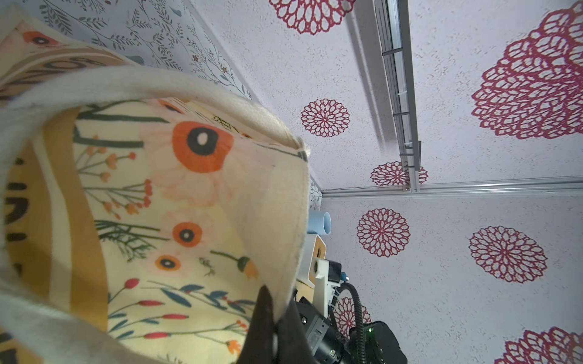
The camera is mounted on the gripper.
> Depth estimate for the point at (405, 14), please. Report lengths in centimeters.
That's 34.5 centimeters.
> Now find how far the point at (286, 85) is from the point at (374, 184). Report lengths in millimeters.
It's about 616 millimeters.
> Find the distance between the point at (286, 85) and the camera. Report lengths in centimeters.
63.1 centimeters from the camera.
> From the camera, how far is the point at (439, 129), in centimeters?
The camera is 61.5 centimeters from the point at (439, 129).
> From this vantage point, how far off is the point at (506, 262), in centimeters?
The depth is 63.9 centimeters.
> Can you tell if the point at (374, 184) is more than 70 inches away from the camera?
nope
